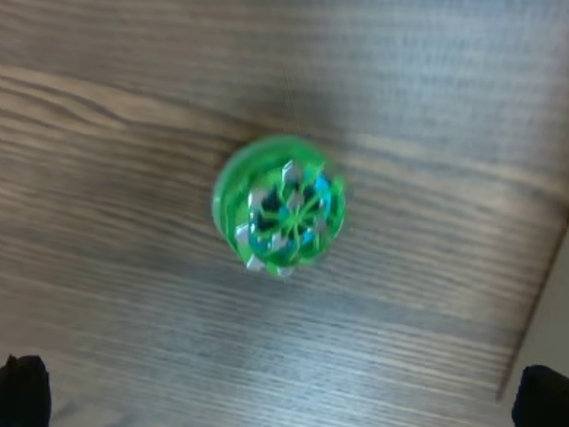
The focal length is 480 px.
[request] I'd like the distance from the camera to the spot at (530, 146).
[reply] 199 mm
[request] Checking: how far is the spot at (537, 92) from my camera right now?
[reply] 193 mm
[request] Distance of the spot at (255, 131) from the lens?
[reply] 204 mm
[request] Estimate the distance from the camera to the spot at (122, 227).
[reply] 219 mm
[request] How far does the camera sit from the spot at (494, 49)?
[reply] 190 mm
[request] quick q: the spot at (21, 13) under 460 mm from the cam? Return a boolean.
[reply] True
